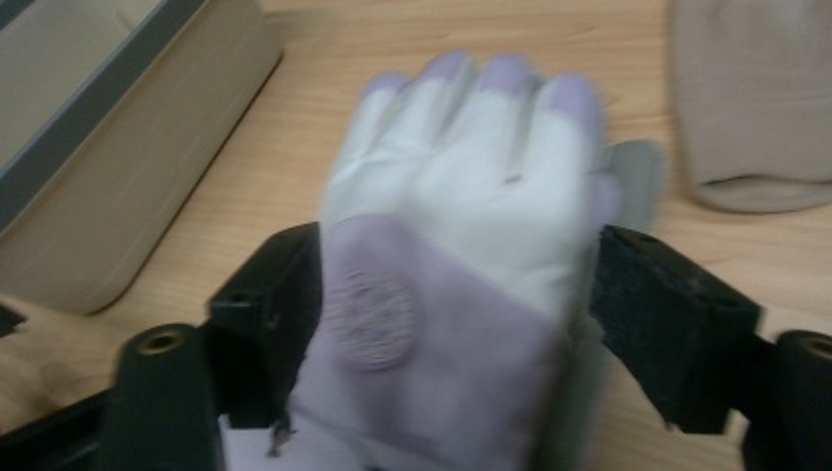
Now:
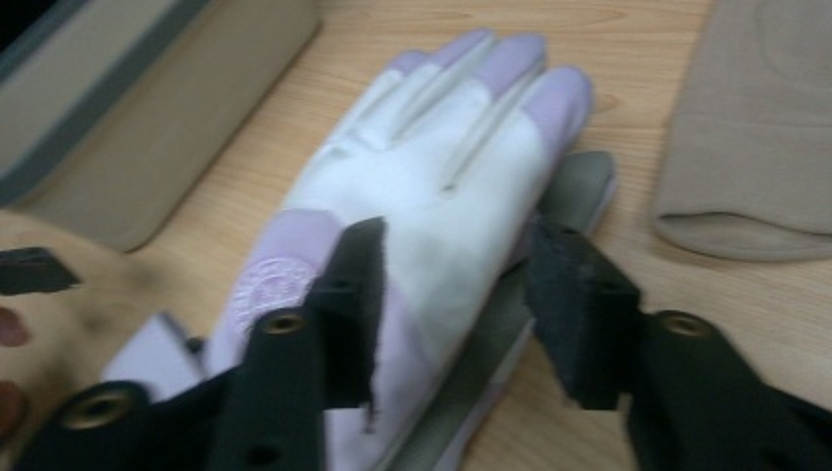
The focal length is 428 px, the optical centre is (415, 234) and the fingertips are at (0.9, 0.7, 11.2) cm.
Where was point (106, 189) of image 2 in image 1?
[77, 237]
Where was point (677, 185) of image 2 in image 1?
[705, 158]
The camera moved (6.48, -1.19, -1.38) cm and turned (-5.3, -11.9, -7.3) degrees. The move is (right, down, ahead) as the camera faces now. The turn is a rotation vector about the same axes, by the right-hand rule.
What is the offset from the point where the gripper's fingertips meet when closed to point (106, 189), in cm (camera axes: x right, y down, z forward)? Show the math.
Same point in image 1: (77, 237)
Lens distortion: small
Corrected for the turn = (77, 237) rotated by (5.3, 11.9, 7.3) degrees = (205, 167)
Disparity in x = 205 - 106 = 99 px
Pixels from centre = 205 - 415 = -210 px
Depth = (focal length · move right - pixels from centre · move ahead) / disparity = (428 · 6.48 - (-210) · (-1.38)) / 99 = (2773.44 - 289.8) / 99 = 2483.64 / 99 = 25.1 cm
Right of the camera ≈ -18.3 cm
Down from the camera ≈ -2.7 cm
From the fingertips = (right, down, depth) - fingertips = (-18.3, -2.7, 25.1) - (0.9, 0.7, 11.2) = (-19.2, -3.4, 13.9) cm
If I closed now, would that point be between the fingertips? no
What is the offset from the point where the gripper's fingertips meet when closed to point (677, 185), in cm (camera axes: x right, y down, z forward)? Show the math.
Same point in image 1: (705, 158)
Lens distortion: small
Corrected for the turn = (705, 158) rotated by (5.3, 11.9, 7.3) degrees = (879, 150)
Disparity in x = 879 - 677 = 202 px
Pixels from centre = 879 - 415 = 464 px
Depth = (focal length · move right - pixels from centre · move ahead) / disparity = (428 · 6.48 - 464 · (-1.38)) / 202 = (2773.44 - (-640.32)) / 202 = 3413.76 / 202 = 16.9 cm
Right of the camera ≈ 10.5 cm
Down from the camera ≈ -2.0 cm
From the fingertips = (right, down, depth) - fingertips = (10.5, -2.0, 16.9) - (0.9, 0.7, 11.2) = (9.6, -2.7, 5.7) cm
If I closed now, would that point be between the fingertips? no
